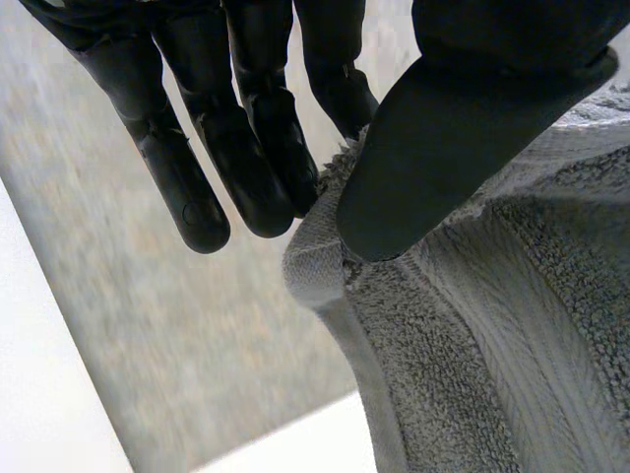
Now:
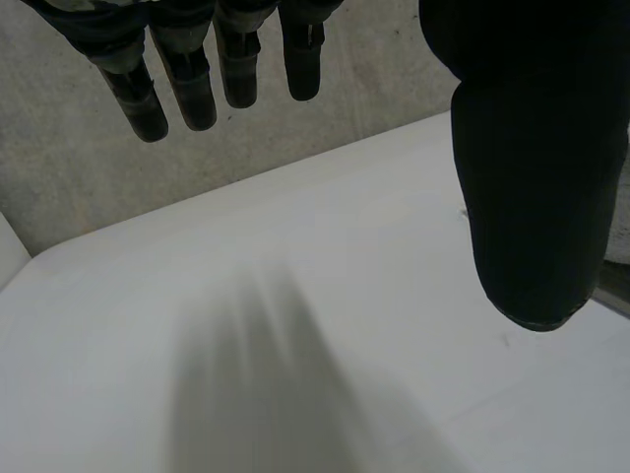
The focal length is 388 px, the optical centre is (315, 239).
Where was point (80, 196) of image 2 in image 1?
[189, 436]
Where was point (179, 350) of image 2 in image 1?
out of view
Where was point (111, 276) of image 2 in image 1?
out of view
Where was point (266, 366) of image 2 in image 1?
out of view
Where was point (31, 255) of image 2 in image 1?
out of view
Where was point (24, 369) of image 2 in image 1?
out of view
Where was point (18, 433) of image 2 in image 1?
out of view
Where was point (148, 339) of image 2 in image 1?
out of view
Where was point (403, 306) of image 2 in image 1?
out of view
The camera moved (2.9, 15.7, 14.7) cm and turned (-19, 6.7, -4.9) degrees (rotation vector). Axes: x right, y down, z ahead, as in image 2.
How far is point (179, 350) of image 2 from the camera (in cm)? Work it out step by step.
Match in image 1: out of view, so can't triangulate
Estimated depth ≈ 25.5 cm
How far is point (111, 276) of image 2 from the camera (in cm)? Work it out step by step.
Match in image 1: out of view, so can't triangulate
Estimated depth ≈ 40.8 cm
